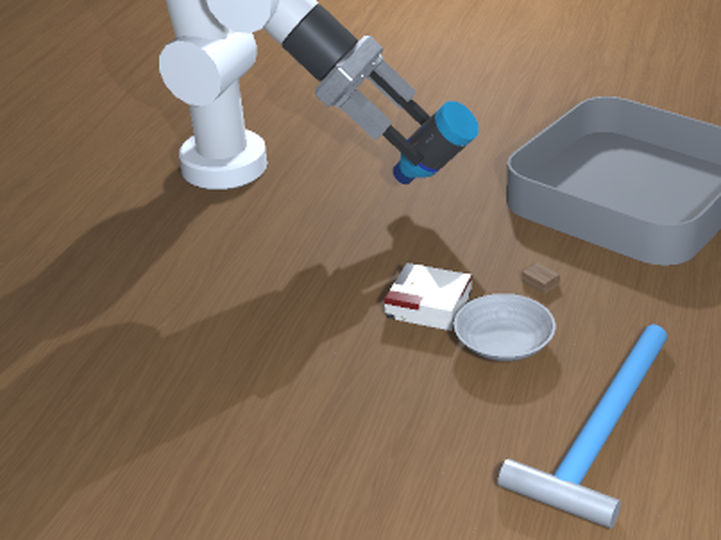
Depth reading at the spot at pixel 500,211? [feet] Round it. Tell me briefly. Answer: 5 ft.
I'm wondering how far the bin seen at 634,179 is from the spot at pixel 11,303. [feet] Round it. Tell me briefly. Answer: Roughly 3 ft in a straight line.
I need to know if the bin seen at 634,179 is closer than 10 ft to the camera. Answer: yep
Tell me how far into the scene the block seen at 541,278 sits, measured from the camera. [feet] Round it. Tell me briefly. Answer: The depth is 4 ft.
